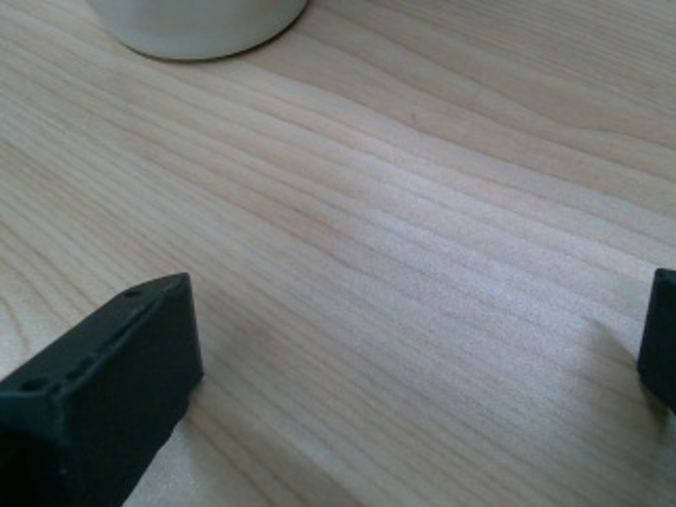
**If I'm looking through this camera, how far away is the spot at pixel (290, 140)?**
Approx. 4.9 in.

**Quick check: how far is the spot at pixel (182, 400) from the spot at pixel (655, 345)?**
Approx. 3.2 in.

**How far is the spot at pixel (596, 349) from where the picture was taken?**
Approx. 3.7 in.

